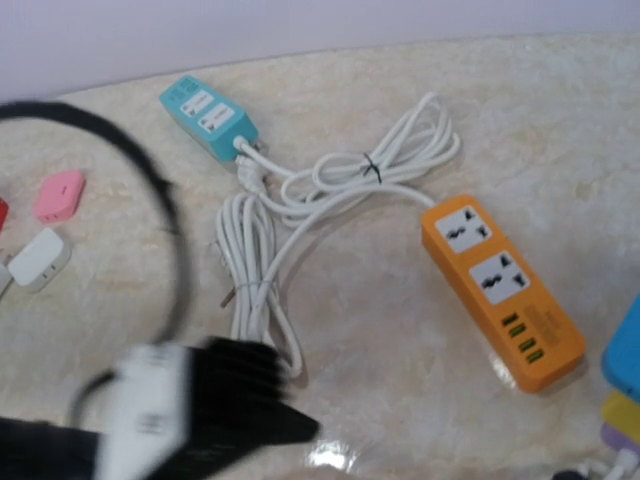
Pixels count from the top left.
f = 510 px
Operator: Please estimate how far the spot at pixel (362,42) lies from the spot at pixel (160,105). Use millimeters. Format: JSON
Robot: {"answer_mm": 266}
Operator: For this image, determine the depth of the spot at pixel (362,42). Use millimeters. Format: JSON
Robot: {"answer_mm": 592}
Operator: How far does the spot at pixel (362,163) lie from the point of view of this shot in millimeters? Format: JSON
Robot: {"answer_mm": 450}
